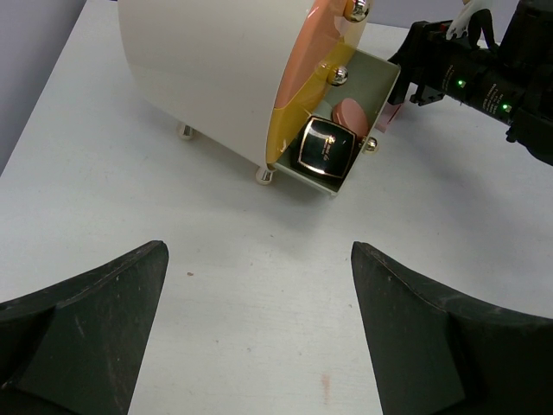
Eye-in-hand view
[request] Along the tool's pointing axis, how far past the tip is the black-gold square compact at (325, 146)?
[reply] 0.219 meters
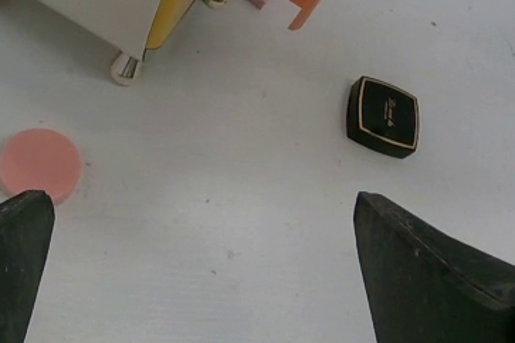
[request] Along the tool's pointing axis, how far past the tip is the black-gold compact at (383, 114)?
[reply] 0.262 meters
